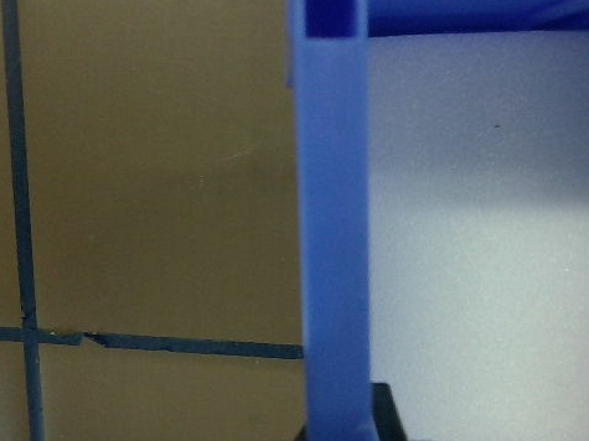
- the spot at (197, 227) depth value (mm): 366
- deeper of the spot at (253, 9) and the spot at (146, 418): spot at (146, 418)
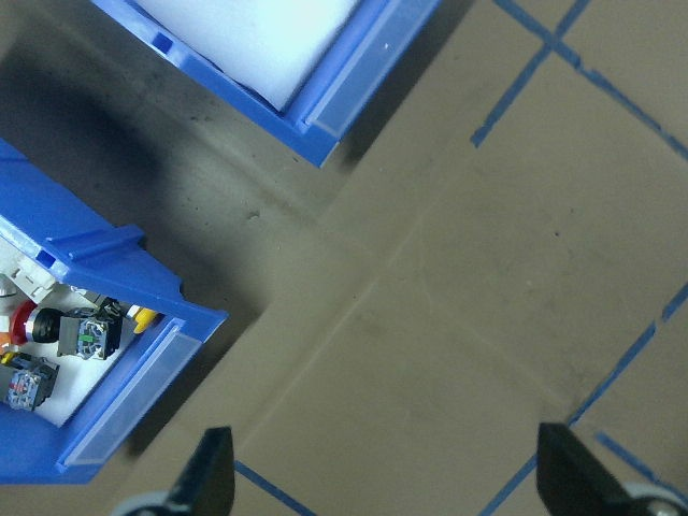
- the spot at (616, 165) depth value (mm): 432
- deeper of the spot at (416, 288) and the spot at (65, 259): spot at (416, 288)
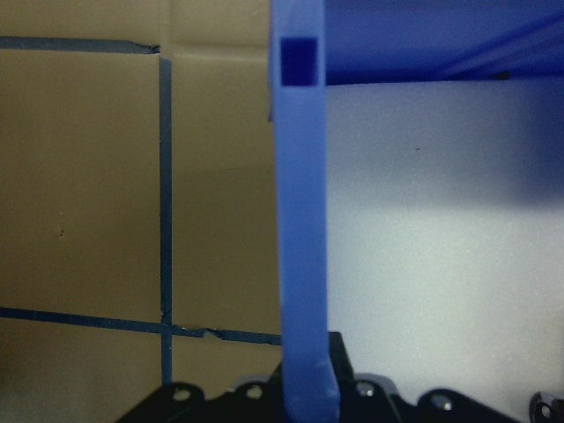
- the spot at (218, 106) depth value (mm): 330
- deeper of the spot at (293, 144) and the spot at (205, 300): spot at (205, 300)
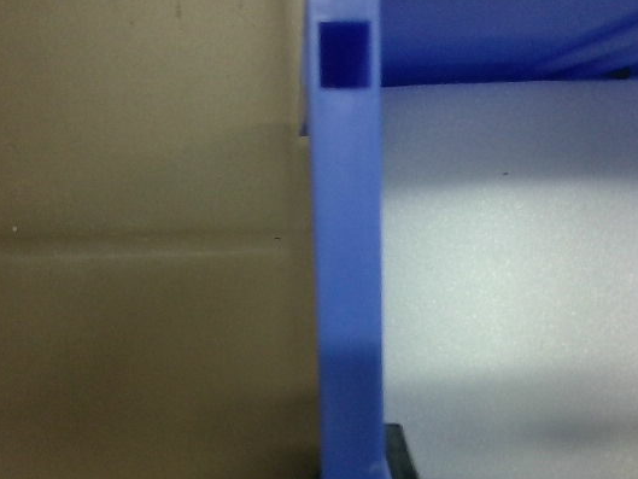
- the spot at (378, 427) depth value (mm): 99
